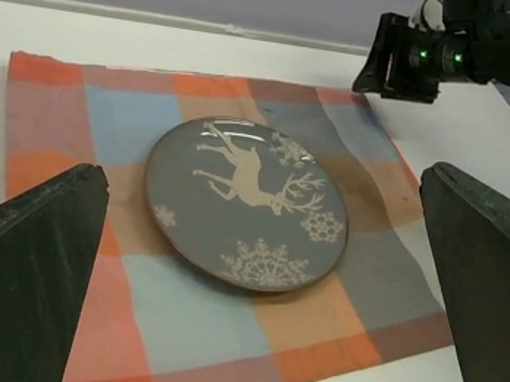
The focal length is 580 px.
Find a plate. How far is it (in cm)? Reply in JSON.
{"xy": [241, 199], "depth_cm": 57.8}
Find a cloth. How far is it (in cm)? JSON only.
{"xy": [169, 341], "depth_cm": 44.3}
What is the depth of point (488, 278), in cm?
10.3
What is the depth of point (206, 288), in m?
0.491
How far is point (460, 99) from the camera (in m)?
0.944
